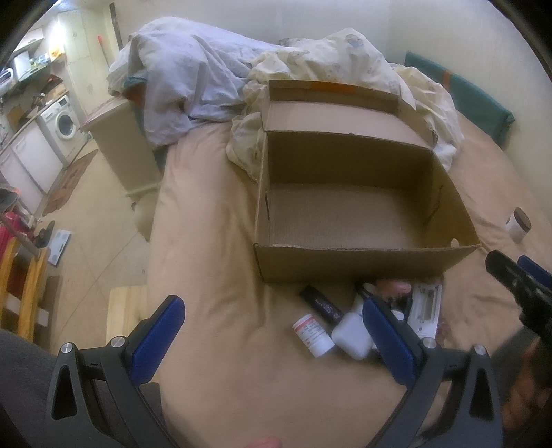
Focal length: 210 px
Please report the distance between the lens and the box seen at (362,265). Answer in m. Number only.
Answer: 0.205
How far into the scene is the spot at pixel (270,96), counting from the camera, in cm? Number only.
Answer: 36.5
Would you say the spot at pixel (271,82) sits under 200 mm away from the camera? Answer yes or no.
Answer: No
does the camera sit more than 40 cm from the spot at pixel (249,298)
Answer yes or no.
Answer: No
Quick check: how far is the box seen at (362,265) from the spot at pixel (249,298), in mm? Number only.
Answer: 136
